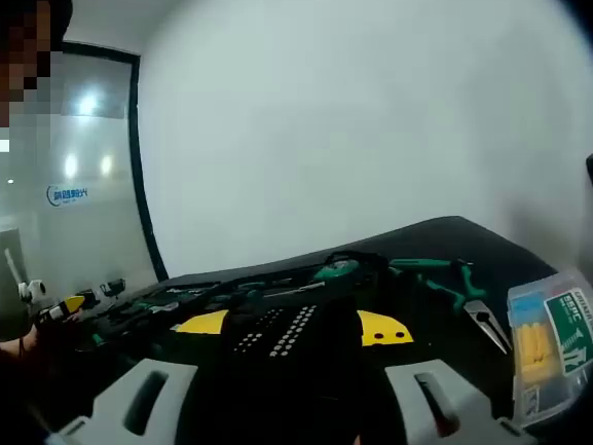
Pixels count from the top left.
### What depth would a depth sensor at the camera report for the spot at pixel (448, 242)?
about 28.5 cm

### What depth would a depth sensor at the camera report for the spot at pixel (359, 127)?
about 52.0 cm

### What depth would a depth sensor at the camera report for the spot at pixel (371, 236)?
about 53.3 cm

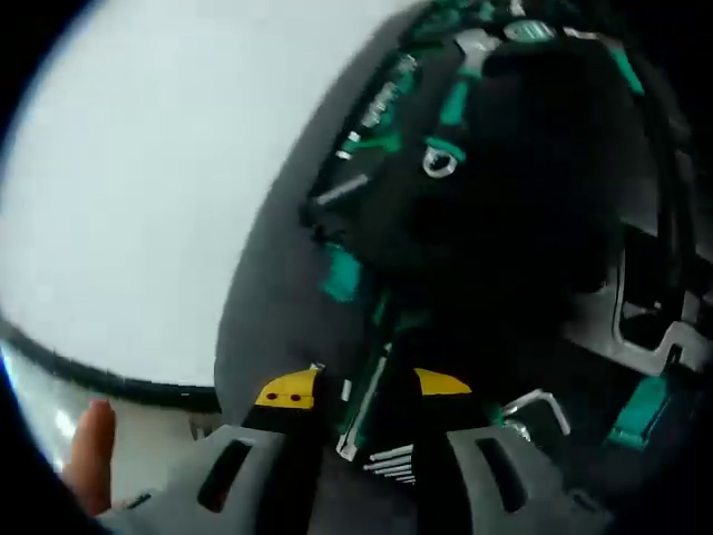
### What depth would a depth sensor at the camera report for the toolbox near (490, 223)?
about 9.6 cm

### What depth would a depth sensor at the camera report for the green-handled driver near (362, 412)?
about 14.5 cm

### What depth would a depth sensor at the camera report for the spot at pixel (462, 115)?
about 11.9 cm

